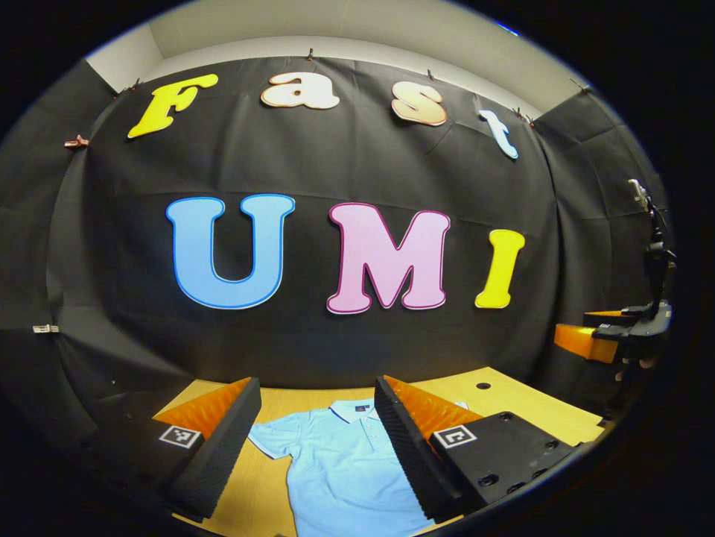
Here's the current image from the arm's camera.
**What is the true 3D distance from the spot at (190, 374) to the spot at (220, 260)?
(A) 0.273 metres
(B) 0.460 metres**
(B) 0.460 metres

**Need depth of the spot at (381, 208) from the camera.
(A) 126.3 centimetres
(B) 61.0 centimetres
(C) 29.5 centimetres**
(B) 61.0 centimetres

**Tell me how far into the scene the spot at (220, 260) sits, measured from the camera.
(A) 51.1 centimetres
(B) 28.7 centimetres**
(A) 51.1 centimetres

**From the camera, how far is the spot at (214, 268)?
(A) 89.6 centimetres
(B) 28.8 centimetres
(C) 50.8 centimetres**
(C) 50.8 centimetres

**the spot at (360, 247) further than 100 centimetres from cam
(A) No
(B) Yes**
(A) No

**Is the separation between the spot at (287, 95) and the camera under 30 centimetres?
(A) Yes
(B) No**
(B) No

